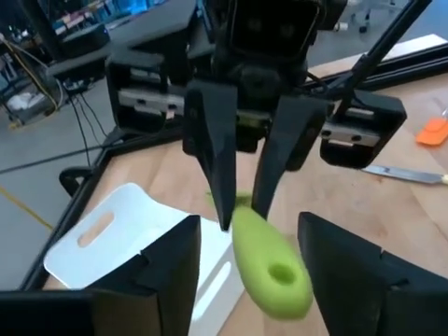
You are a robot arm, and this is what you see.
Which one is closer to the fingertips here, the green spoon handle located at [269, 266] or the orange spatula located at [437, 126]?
green spoon handle
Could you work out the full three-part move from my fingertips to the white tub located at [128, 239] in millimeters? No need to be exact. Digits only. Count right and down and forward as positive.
[-136, 175, 262]
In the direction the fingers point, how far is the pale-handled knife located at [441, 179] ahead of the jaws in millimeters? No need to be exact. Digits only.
223
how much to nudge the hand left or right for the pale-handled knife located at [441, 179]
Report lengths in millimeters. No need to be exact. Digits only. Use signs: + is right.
243
